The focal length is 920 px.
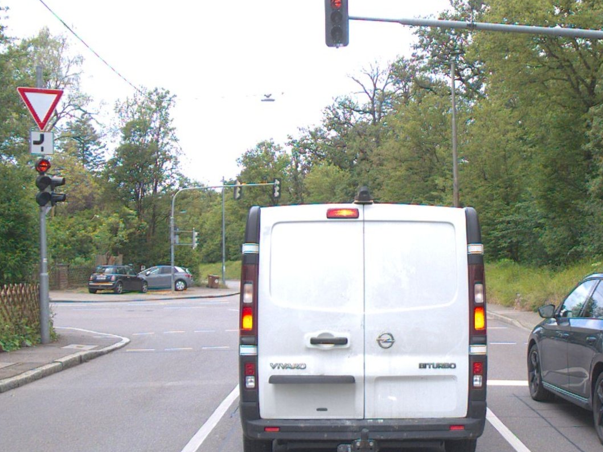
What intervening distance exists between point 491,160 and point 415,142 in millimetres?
23806

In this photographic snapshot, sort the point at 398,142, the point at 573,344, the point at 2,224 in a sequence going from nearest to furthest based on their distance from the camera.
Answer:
the point at 573,344 < the point at 2,224 < the point at 398,142

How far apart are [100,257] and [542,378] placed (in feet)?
151

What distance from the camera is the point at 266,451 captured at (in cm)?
699

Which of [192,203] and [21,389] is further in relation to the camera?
[192,203]

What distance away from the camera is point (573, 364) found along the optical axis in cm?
881

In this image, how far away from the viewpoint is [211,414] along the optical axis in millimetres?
9475

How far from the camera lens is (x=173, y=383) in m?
12.2

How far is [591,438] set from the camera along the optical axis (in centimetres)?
804

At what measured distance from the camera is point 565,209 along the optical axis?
34311 mm

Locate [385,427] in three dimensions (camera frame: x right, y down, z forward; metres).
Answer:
(0.59, 1.35, 6.41)

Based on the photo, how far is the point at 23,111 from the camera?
18869 millimetres

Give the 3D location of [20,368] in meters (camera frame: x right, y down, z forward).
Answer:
(-4.02, 1.95, 13.44)

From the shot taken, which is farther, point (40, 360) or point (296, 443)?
point (40, 360)

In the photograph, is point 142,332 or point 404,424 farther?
point 142,332

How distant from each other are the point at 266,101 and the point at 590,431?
2657cm

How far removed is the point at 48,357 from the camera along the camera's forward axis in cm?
1497

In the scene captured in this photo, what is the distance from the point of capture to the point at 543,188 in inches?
1348

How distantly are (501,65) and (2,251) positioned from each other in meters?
22.0

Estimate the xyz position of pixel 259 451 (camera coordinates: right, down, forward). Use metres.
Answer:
(-0.32, 1.64, 6.99)

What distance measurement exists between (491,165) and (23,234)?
30023 mm

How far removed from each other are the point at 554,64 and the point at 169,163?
1561 inches

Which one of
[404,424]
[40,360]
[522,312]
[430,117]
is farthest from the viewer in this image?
[430,117]
